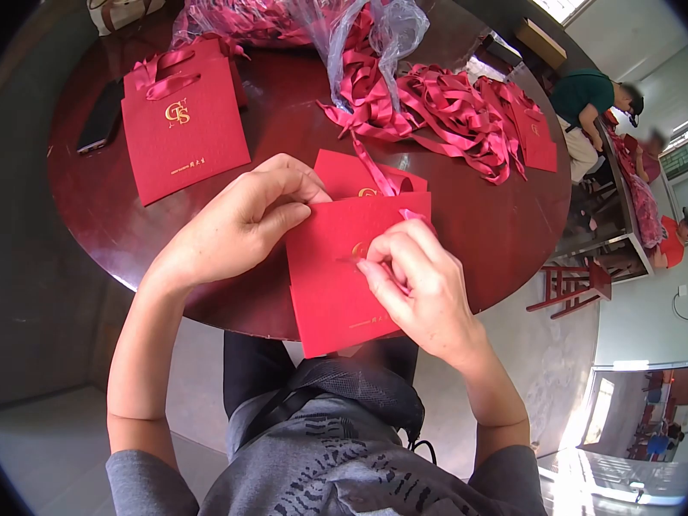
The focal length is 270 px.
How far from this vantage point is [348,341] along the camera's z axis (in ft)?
0.801

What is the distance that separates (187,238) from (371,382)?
0.355m

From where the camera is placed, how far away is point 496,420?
241 millimetres

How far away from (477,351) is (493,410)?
11.8cm

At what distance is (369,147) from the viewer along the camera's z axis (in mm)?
327

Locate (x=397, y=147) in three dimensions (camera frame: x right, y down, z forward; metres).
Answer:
(0.073, -0.153, 0.339)

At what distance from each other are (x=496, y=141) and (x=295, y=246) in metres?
0.396

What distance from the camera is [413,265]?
18.5 cm

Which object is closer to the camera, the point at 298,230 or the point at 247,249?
the point at 247,249

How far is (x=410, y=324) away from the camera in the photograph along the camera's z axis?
0.653 ft

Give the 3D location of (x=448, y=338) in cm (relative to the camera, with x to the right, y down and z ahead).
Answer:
(8.2, 6.3, 19.0)

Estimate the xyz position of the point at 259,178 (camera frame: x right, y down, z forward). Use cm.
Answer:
(-5.4, -5.1, 15.8)

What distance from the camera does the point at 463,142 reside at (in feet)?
1.165

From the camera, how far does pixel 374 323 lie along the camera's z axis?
254 mm

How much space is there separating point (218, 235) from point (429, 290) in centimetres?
14.3

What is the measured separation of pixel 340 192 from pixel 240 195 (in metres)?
0.154

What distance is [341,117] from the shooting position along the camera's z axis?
0.316m

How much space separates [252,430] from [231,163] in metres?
0.369

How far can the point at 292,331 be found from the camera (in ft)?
0.822
